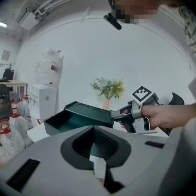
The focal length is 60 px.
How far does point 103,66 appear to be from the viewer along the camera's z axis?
599mm

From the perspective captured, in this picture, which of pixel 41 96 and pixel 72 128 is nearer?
pixel 72 128

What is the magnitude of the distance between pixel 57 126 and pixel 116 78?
25.20 inches

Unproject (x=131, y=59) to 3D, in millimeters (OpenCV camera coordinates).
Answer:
(386, -438, 547)

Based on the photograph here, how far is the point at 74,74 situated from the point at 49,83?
35.4 centimetres

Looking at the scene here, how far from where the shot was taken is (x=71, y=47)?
0.60 meters

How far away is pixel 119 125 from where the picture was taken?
0.36 meters

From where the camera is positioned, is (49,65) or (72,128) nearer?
(72,128)

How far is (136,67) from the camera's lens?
553 mm

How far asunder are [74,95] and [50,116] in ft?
1.58

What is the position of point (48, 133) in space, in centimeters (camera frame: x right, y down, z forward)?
(-17.7, 13.3, 14.7)

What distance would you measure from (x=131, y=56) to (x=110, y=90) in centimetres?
50.1

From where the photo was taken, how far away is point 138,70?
0.56m

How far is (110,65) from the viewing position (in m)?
0.59

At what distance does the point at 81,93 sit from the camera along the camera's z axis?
673 mm

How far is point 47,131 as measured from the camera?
0.474 ft

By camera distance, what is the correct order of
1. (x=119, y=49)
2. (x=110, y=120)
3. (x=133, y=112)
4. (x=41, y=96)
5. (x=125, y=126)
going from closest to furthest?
1. (x=133, y=112)
2. (x=125, y=126)
3. (x=110, y=120)
4. (x=41, y=96)
5. (x=119, y=49)

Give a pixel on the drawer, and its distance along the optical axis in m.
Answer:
[60, 121], 0.222 m
